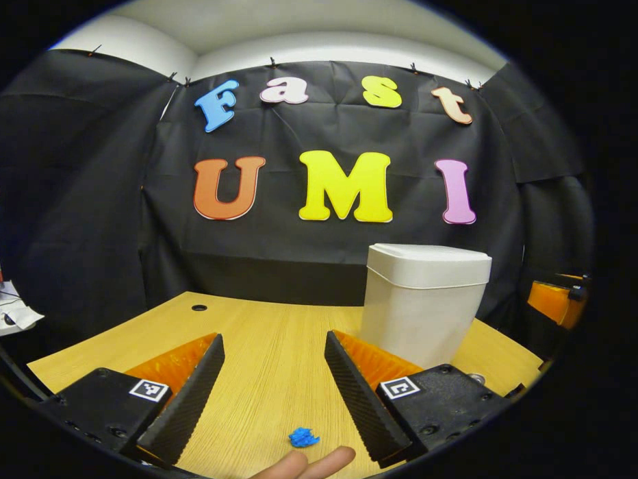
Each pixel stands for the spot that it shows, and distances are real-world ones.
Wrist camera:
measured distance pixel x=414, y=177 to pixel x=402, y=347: 67.3 centimeters
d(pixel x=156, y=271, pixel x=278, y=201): 58.4 centimeters
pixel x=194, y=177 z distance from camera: 73.4 centimeters
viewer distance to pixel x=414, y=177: 73.0 centimeters
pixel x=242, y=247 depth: 70.6 centimeters
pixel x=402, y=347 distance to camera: 26.1 centimeters
